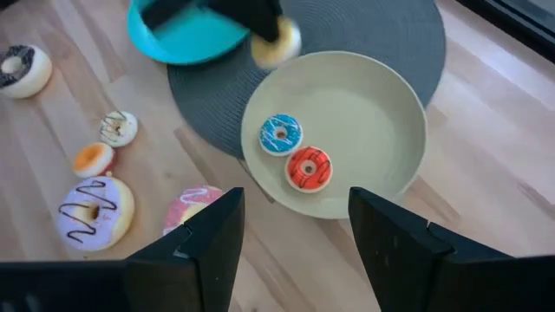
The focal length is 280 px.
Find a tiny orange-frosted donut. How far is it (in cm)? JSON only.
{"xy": [309, 170], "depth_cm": 29.6}
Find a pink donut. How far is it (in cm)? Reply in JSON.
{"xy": [199, 196], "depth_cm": 29.7}
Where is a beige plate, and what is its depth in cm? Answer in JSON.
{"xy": [351, 100], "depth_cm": 33.4}
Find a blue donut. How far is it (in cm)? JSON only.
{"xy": [280, 138], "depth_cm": 31.6}
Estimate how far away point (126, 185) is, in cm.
32.9
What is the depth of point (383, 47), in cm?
36.1
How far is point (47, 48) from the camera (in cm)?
44.0
